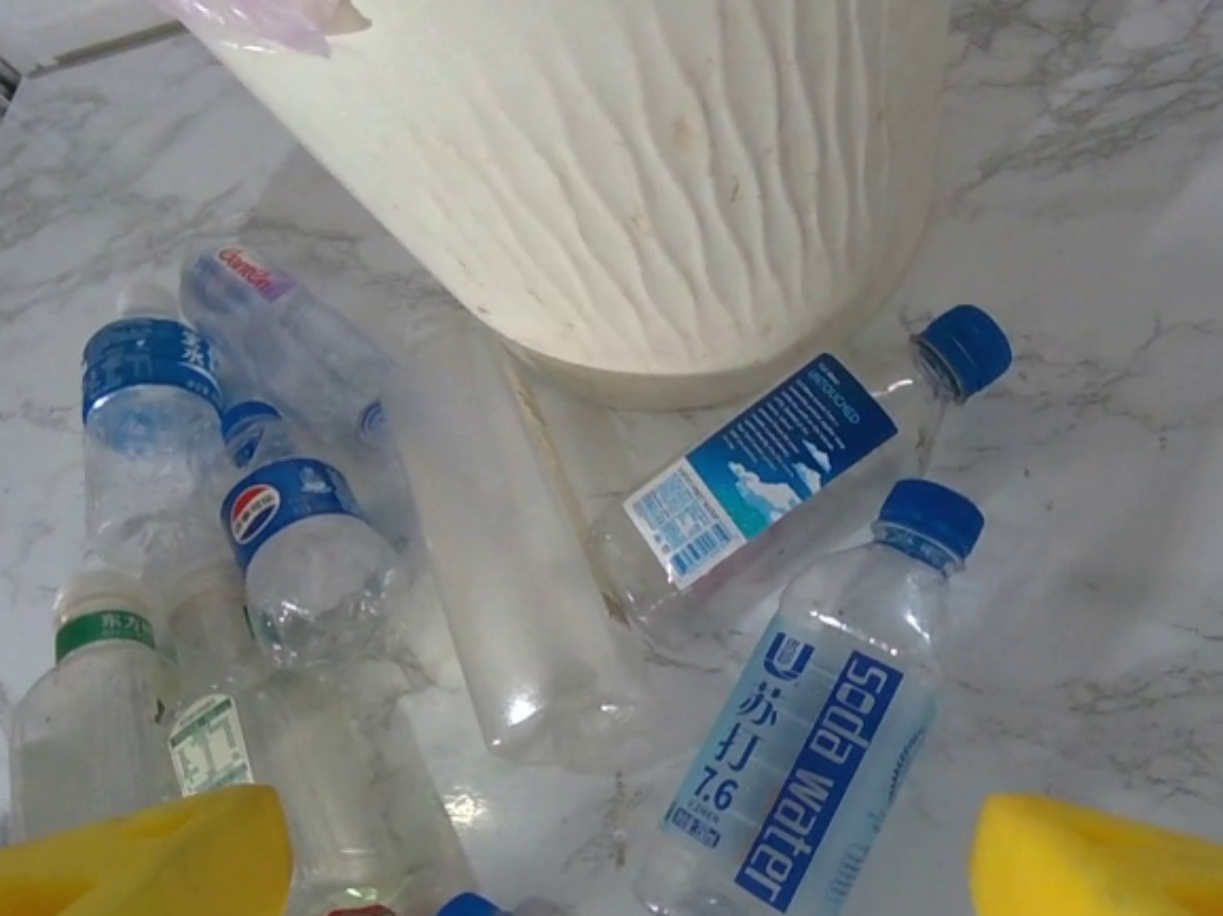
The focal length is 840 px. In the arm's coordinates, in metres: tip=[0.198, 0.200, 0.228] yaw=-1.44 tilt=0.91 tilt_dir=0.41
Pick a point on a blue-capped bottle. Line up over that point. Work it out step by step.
Blue-capped bottle: at (775, 819)
Going straight down, the gripper lands at: (828, 874)
Gap right in the image: about -0.013 m
Gap up in the image: about 0.014 m
Image right, in the arm's axes = (cos(yaw), sin(yaw)) = (cos(-1.44), sin(-1.44)) = (0.130, -0.991)
Image up, in the arm's axes = (-sin(yaw), cos(yaw)) = (0.991, 0.130)
Move = gap right * image right + gap up * image up = -0.013 * (0.130, -0.991) + 0.014 * (0.991, 0.130) = (0.012, 0.015) m
Goal = tip + move = (0.198, 0.200) + (0.012, 0.015) = (0.210, 0.215) m
Distance to move = sqrt(0.012^2 + 0.015^2) = 0.019 m
Lined up before the move (within 0.02 m)? 0.019 < 0.02, so yes
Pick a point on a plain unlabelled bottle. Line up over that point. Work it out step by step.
Plain unlabelled bottle: at (87, 756)
Going straight down, the gripper lands at: (828, 874)
Gap right in the image: about -0.276 m
Gap up in the image: about 0.041 m
Image right, in the arm's axes = (cos(yaw), sin(yaw)) = (cos(-1.44), sin(-1.44)) = (0.130, -0.991)
Image up, in the arm's axes = (-sin(yaw), cos(yaw)) = (0.991, 0.130)
Move = gap right * image right + gap up * image up = -0.276 * (0.130, -0.991) + 0.041 * (0.991, 0.130) = (0.005, 0.279) m
Goal = tip + move = (0.198, 0.200) + (0.005, 0.279) = (0.203, 0.479) m
Distance to move = sqrt(0.005^2 + 0.279^2) = 0.279 m
Lined up before the move (within 0.02 m)? 0.279 >= 0.02, so no
